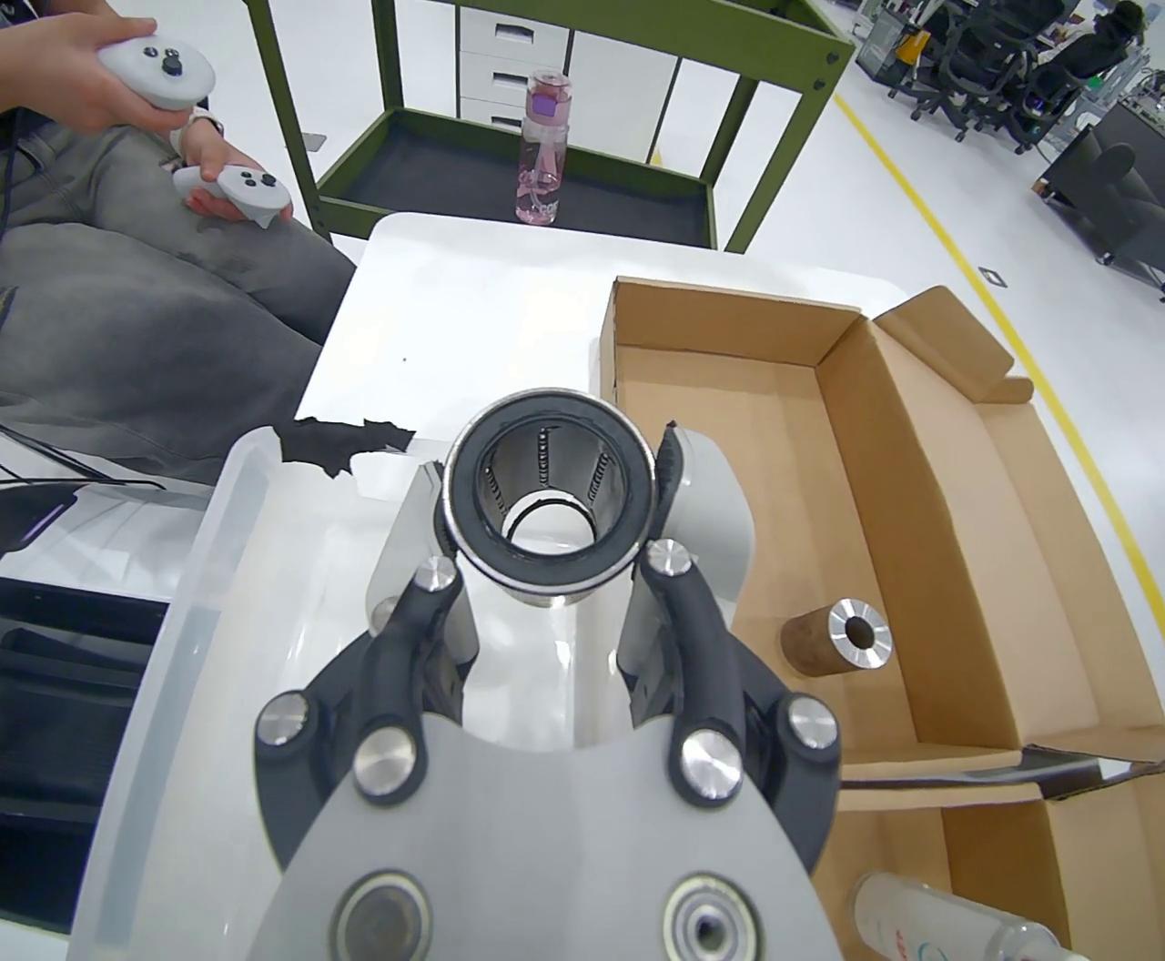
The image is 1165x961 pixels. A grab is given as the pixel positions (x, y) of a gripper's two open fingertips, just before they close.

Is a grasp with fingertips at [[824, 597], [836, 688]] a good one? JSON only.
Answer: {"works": true}

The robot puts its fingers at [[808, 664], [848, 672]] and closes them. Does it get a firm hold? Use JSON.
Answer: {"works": false, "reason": "too_narrow"}

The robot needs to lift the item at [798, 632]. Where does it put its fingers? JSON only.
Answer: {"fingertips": [[809, 592], [844, 691]]}

